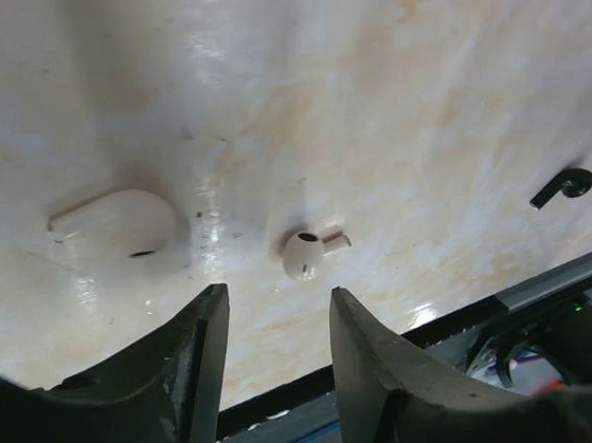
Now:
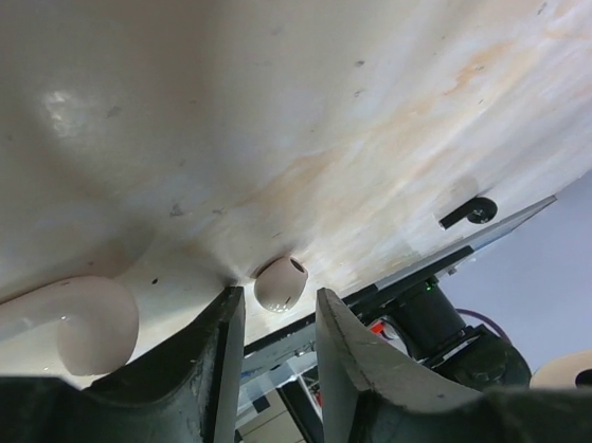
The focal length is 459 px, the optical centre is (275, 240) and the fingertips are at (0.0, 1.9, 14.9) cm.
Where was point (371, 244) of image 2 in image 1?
[441, 220]
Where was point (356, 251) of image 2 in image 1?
[423, 226]
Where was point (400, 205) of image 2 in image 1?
[446, 165]
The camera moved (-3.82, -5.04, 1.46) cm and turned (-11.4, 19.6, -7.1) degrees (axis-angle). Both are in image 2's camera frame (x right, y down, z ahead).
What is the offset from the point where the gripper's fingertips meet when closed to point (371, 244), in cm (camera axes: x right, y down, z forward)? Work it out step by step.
Match in image 1: (441, 220)
Lens distortion: small
Corrected for the turn = (441, 220) rotated by (11.4, -19.6, 7.1) degrees = (286, 141)
Disparity in y = 141 - 244 = -103 px
Pixels from centre = 141 - 240 = -99 px
Depth = (focal length * move down - pixels from centre * move ahead) / disparity = (459 * (-5.04) - (-99) * 1.46) / (-103) = (-2313.36 - (-144.54)) / (-103) = -2168.82 / (-103) = 21.1 cm
Right of the camera = (x - centre x) * depth / focal length = (371 - 275) * 21.1 / 459 = 4.4 cm
Down from the camera = (y - centre y) * depth / focal length = (244 - 240) * 21.1 / 459 = 0.2 cm
Offset = (right, down, depth) - fingertips = (4.4, 0.2, 21.1) - (0.0, 1.9, 14.9) = (4.4, -1.7, 6.2) cm
Between the fingers? no
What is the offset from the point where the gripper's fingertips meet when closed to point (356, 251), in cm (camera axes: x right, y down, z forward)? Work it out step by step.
Match in image 1: (423, 226)
Lens distortion: small
Corrected for the turn = (423, 226) rotated by (11.4, -19.6, 7.1) degrees = (269, 144)
Disparity in y = 144 - 251 = -107 px
Pixels from centre = 144 - 240 = -96 px
Depth = (focal length * move down - pixels from centre * move ahead) / disparity = (459 * (-5.04) - (-96) * 1.46) / (-107) = (-2313.36 - (-140.16)) / (-107) = -2173.2 / (-107) = 20.3 cm
Right of the camera = (x - centre x) * depth / focal length = (356 - 275) * 20.3 / 459 = 3.6 cm
Down from the camera = (y - centre y) * depth / focal length = (251 - 240) * 20.3 / 459 = 0.5 cm
Offset = (right, down, depth) - fingertips = (3.6, 0.5, 20.3) - (0.0, 1.9, 14.9) = (3.6, -1.4, 5.4) cm
Between the fingers? no
